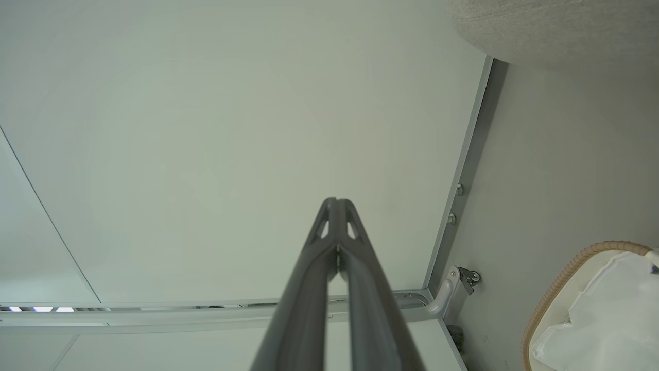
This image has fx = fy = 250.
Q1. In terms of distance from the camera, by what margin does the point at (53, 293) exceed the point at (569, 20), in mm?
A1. 611mm

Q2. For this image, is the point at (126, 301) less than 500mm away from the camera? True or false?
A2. false

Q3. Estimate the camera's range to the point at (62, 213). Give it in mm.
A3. 655mm

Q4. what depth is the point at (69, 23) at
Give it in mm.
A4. 473mm

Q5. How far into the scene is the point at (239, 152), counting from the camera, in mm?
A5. 634mm

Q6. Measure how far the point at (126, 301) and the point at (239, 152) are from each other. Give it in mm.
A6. 698mm

